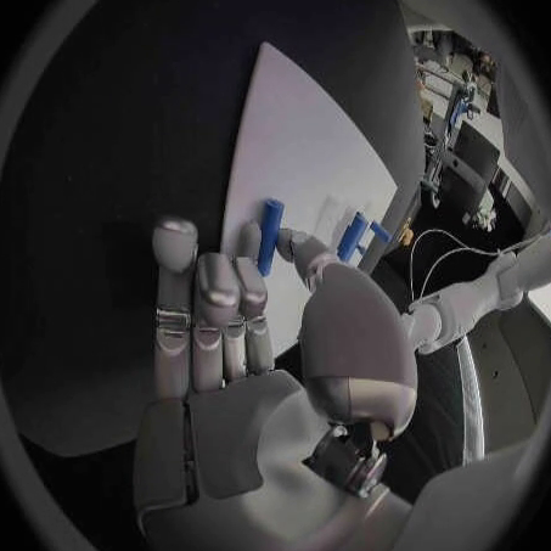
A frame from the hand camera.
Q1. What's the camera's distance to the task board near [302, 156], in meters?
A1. 0.113m.

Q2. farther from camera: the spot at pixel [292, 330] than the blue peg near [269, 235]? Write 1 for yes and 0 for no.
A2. 1

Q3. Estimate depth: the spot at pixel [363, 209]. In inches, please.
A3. 8.8in.

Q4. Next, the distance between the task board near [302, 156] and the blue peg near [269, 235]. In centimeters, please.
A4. 5.6cm.

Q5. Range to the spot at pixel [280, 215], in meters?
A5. 0.115m.

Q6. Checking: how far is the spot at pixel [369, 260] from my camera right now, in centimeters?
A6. 50.3cm.

